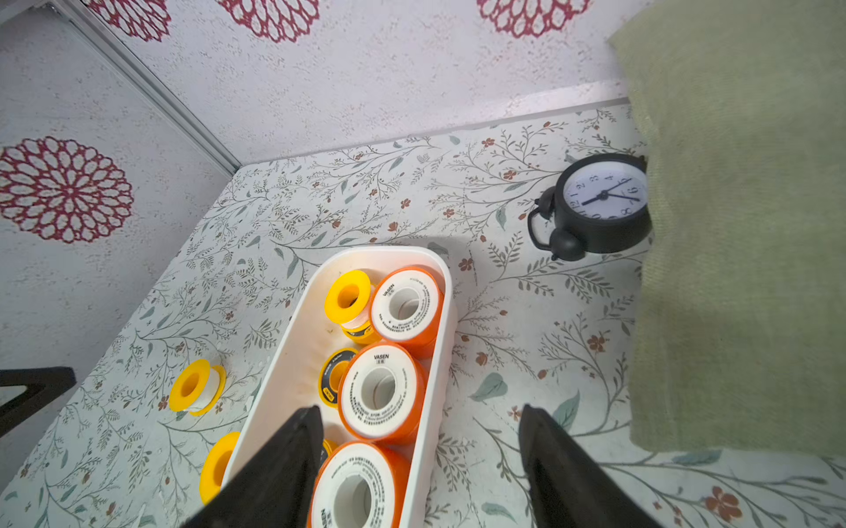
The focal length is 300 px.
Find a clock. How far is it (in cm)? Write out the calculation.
Location: (597, 199)
Edges: (579, 160), (598, 252)
Size in the image = sqrt((598 - 579)^2 + (252 - 160)^2) = 94 px
Actual size: about 9.1 cm
Depth = focal length * actual size / size in the image = 300 * 9.1 / 94 = 29.0 cm
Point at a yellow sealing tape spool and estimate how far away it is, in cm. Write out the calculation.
Location: (189, 386)
Edges: (176, 379), (219, 398)
Size in the image = sqrt((219 - 176)^2 + (398 - 379)^2) = 47 px
Actual size: about 6.1 cm
Depth = focal length * actual size / size in the image = 300 * 6.1 / 47 = 38.9 cm
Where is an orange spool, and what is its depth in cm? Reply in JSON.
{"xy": [383, 382], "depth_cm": 25.9}
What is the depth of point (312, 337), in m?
0.32
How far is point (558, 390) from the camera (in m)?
0.24
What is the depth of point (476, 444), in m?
0.24
